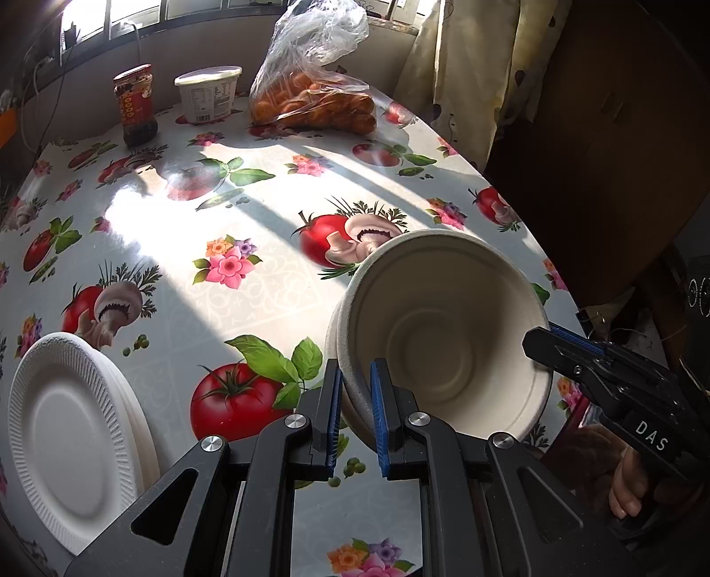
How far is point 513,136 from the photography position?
29.62 inches

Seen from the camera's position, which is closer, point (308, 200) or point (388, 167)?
point (308, 200)

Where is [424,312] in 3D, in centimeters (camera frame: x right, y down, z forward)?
(4.7, 0.9, 17.7)

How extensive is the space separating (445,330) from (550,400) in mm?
148

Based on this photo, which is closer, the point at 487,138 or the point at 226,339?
the point at 226,339

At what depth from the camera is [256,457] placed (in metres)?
0.062

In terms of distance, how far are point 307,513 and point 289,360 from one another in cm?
10.5

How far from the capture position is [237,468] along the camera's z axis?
0.063 meters

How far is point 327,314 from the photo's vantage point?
0.667ft

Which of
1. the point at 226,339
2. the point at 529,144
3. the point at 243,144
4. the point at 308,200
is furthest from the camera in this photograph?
the point at 529,144

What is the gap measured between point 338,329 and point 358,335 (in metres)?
0.024

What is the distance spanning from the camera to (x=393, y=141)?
39.2 cm

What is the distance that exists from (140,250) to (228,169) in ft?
0.472

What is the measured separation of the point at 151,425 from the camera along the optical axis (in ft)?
0.427

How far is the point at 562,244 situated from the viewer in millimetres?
762

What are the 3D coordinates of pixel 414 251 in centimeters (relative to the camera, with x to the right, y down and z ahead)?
(3.6, -2.7, 15.5)

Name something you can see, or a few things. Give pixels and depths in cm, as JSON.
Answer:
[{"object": "table", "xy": [249, 285], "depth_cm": 20.2}, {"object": "bowl", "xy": [444, 337], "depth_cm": 17.8}]

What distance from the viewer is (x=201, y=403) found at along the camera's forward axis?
0.489ft
